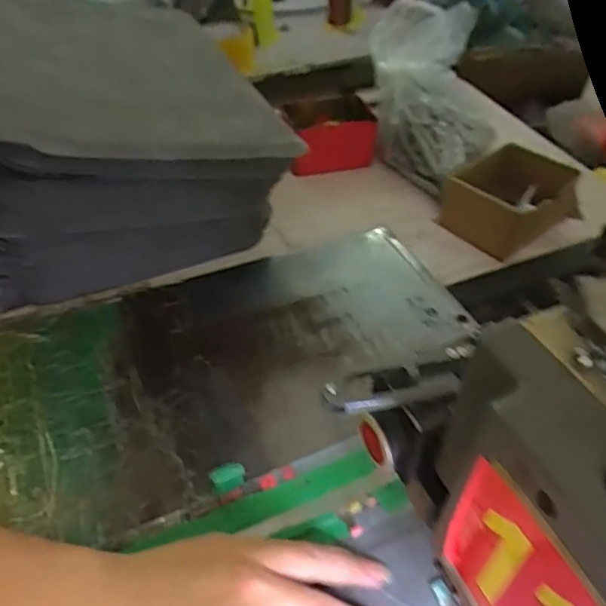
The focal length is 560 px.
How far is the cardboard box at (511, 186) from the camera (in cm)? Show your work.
Edge pixels: (453, 234), (567, 165)
Physical span ≈ 14.7 cm
Apparent span = sqrt((567 - 453)^2 + (234 - 165)^2) = 133 px
Depth = focal length * physical span / apparent span = 560 * 14.7 / 133 = 61.9 cm
